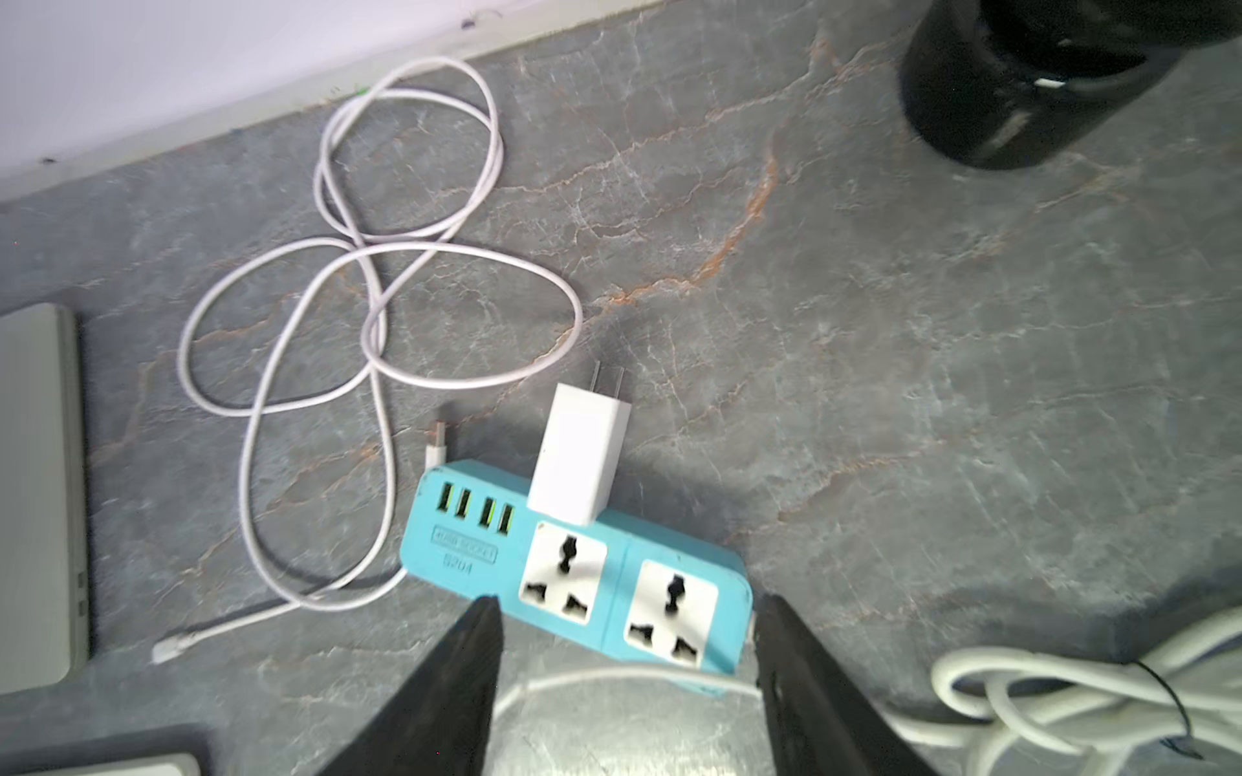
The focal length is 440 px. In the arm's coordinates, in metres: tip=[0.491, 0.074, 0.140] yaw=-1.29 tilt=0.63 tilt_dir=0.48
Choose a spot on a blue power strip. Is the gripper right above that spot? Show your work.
Blue power strip: pixel (472, 529)
Where the gripper would land: (657, 537)
Offset right in the image ≈ -0.084 m
Offset up in the image ≈ 0.002 m
Image right, in the arm's axes = (cos(yaw), sin(yaw)) = (cos(-1.29), sin(-1.29)) = (0.277, -0.961)
Image up, in the arm's axes = (-sin(yaw), cos(yaw)) = (0.961, 0.277)
Move = offset right × image right + offset up × image up = -0.084 × (0.277, -0.961) + 0.002 × (0.961, 0.277) = (-0.021, 0.081) m
Goal = tip + move = (0.491, 0.074) + (-0.021, 0.081) = (0.470, 0.155) m
Length of the move = √((-0.021)² + 0.081²) = 0.084 m
Lined up (within 0.02 m)? 0.084 ≥ 0.02, so no
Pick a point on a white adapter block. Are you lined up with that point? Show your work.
White adapter block: pixel (579, 451)
Where the gripper would land: (657, 537)
Offset right in the image ≈ -0.030 m
Offset up in the image ≈ 0.036 m
Image right, in the arm's axes = (cos(yaw), sin(yaw)) = (cos(-1.29), sin(-1.29)) = (0.277, -0.961)
Image up, in the arm's axes = (-sin(yaw), cos(yaw)) = (0.961, 0.277)
Move = offset right × image right + offset up × image up = -0.030 × (0.277, -0.961) + 0.036 × (0.961, 0.277) = (0.026, 0.039) m
Goal = tip + move = (0.491, 0.074) + (0.026, 0.039) = (0.517, 0.113) m
Length of the move = √(0.026² + 0.039²) = 0.047 m
Lined up (within 0.02 m)? 0.047 ≥ 0.02, so no
